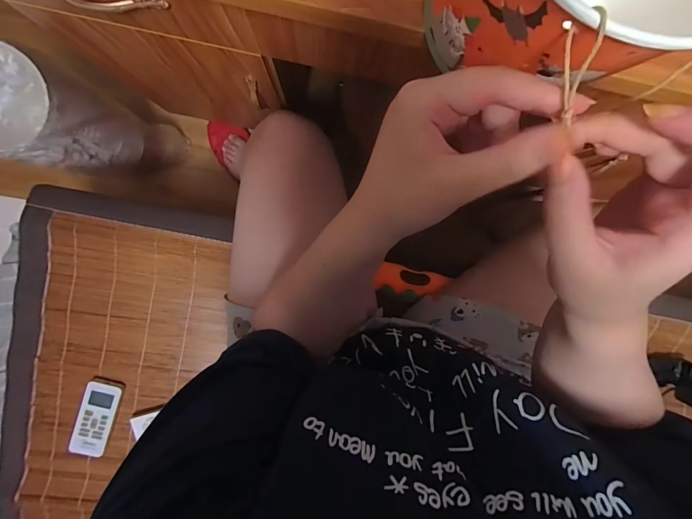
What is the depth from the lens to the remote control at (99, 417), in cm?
61.6
